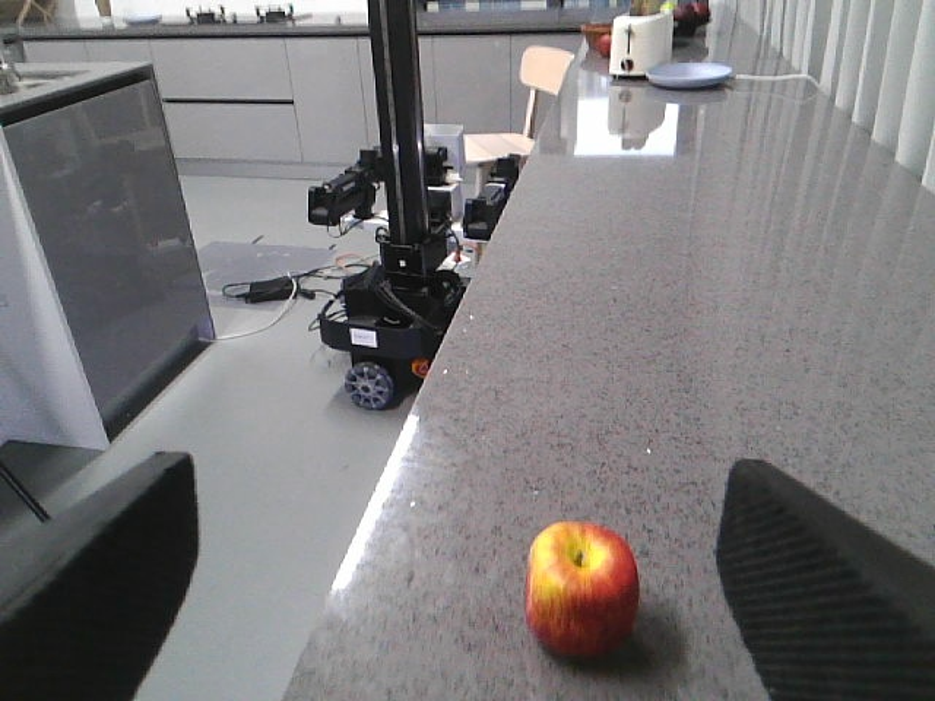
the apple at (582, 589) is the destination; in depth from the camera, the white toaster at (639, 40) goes closer
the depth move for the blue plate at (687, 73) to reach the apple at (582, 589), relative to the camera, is closer
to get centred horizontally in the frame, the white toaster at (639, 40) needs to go left.
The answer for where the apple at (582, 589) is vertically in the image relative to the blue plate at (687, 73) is down.
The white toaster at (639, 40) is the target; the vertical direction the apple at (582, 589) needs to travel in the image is up.
